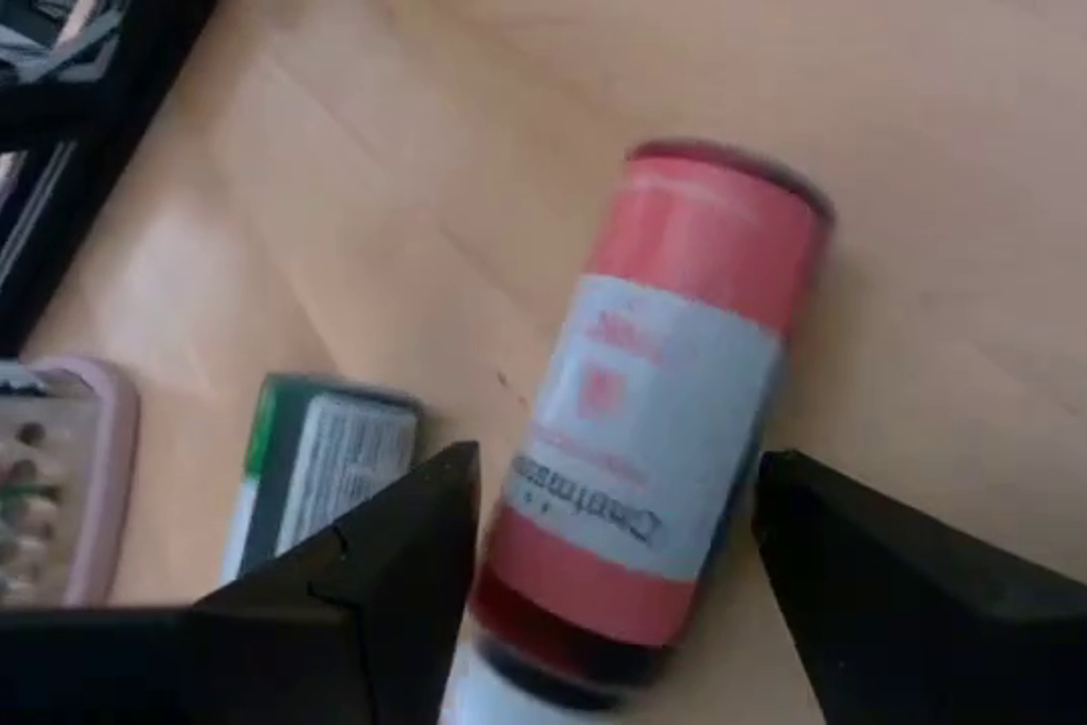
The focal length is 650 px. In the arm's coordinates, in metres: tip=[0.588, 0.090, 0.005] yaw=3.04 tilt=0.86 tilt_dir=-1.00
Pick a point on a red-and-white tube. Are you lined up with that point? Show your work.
Red-and-white tube: at (639, 484)
Where the gripper would land if it went straight down: (625, 469)
Gap right in the image ≈ 0.011 m
Gap up in the image ≈ -0.004 m
Image right, in the arm's axes = (cos(yaw), sin(yaw)) = (cos(3.04), sin(3.04)) = (-0.995, 0.101)
Image up, in the arm's axes = (-sin(yaw), cos(yaw)) = (-0.101, -0.995)
Move = gap right × image right + gap up × image up = 0.011 × (-0.995, 0.101) + (-0.004) × (-0.101, -0.995) = (-0.011, 0.005) m
Target = tip + move = (0.588, 0.090) + (-0.011, 0.005) = (0.577, 0.095) m
Distance to move = √((-0.011)² + 0.005²) = 0.012 m
Lined up (within 0.02 m)? 0.012 < 0.02, so yes
